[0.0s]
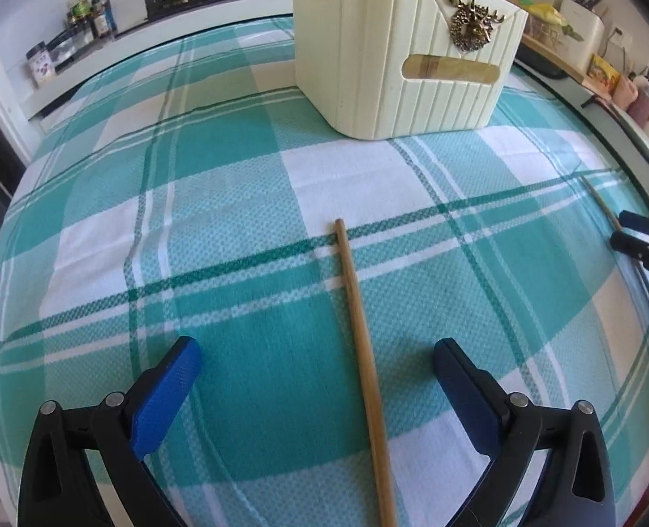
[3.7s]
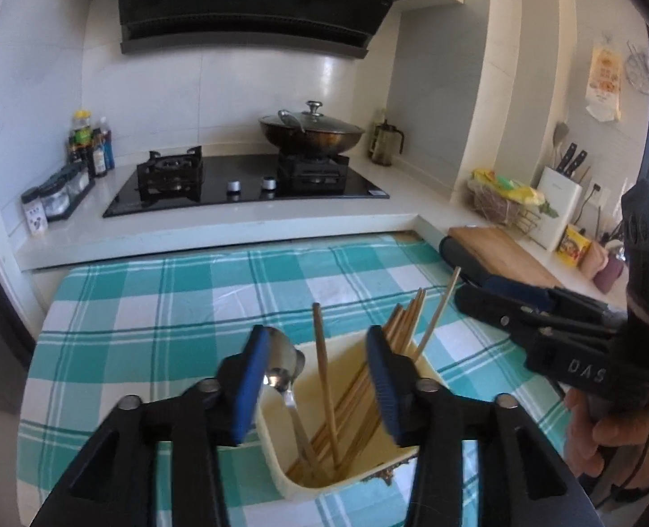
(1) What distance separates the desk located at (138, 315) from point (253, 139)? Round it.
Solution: That's roughly 82 centimetres.
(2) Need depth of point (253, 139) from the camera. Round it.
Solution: I'd say 96 centimetres.
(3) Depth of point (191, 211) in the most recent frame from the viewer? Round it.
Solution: Roughly 54 centimetres from the viewpoint.
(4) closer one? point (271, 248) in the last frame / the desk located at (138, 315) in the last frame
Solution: The nearer one is the desk located at (138, 315) in the last frame.
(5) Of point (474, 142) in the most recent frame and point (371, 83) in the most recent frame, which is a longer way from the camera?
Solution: That's point (371, 83) in the most recent frame.
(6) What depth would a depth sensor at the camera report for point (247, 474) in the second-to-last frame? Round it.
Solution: 8 centimetres.
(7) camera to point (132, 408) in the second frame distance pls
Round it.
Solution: Roughly 6 centimetres.
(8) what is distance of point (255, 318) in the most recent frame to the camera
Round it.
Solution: It's about 41 centimetres away.
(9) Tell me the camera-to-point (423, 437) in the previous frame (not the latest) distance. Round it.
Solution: Looks like 9 centimetres.
